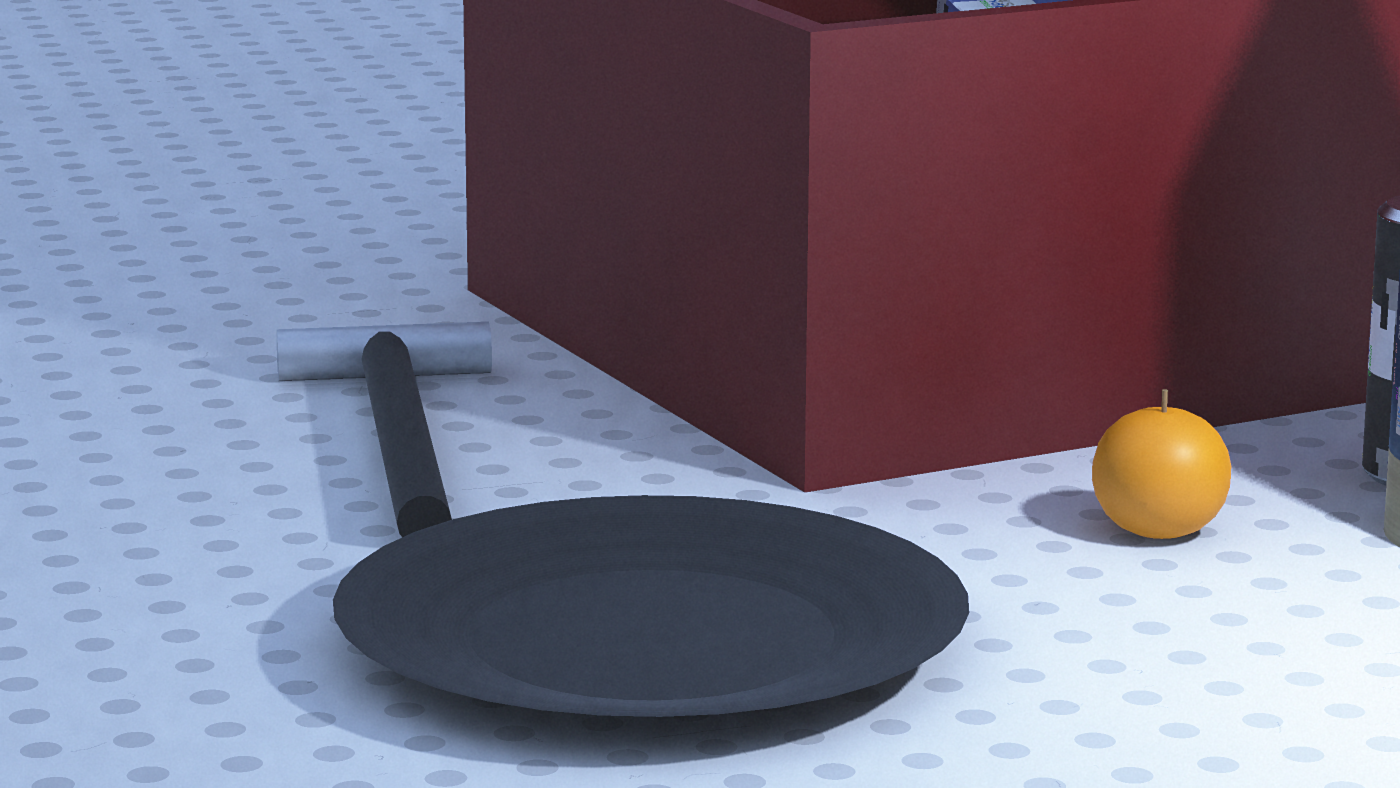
What's the camera depth reading for the plate at pixel (651, 605)?
1: 5.60 m 2: 2.94 m 3: 1.54 m 4: 0.81 m
Answer: 3
Estimate how far from the lens the spot at pixel (536, 177) is.
1: 1.16 m 2: 3.21 m 3: 1.93 m
Answer: 3
Which one's further back, the hammer at pixel (394, 394) or the spot at pixel (382, 287)?
1: the spot at pixel (382, 287) 2: the hammer at pixel (394, 394)
Answer: 1
